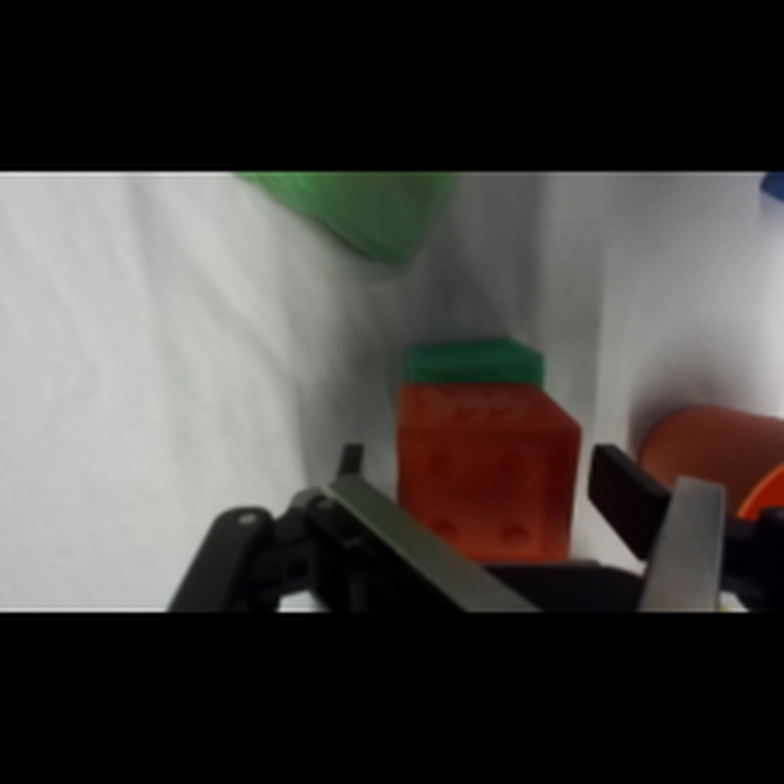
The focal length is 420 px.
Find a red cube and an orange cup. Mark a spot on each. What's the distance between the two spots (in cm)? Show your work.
Red cube: at (488, 477), depth: about 12.6 cm
Orange cup: at (701, 446), depth: about 19.6 cm
Difference in the image plane: about 11.4 cm
Depth difference = 19.6 - 12.6 = 7.0 cm
Straight-line distance = sqrt(difference in the image plane^2 + depth difference^2) = sqrt(11.4^2 + 7.0^2) = 13.4 cm
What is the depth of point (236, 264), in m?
0.214
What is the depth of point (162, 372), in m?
0.227
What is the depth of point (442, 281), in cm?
21.6
